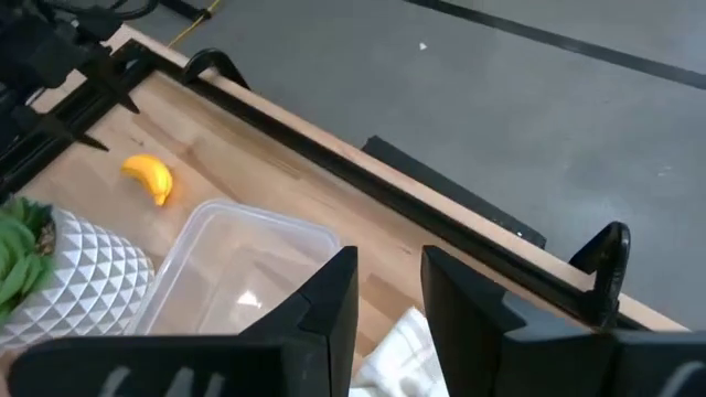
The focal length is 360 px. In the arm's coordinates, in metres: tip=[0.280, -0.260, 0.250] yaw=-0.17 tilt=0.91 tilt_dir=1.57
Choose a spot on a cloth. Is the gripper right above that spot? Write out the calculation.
Cloth: at (400, 368)
Going straight down, the gripper lands at: (430, 357)
Offset right in the image ≈ -0.025 m
Offset up in the image ≈ -0.010 m
Image right, in the arm's axes = (cos(yaw), sin(yaw)) = (cos(-0.17), sin(-0.17)) = (0.986, -0.169)
Image up, in the arm's axes = (-sin(yaw), cos(yaw)) = (0.169, 0.986)
Move = offset right · image right + offset up · image up = -0.025 · (0.986, -0.169) + (-0.010) · (0.169, 0.986) = (-0.026, -0.006) m
New position = tip + move = (0.280, -0.260) + (-0.026, -0.006) = (0.254, -0.266) m
Distance to move = √((-0.026)² + (-0.006)²) = 0.027 m
Lined up (within 0.02 m)? 0.027 ≥ 0.02, so no
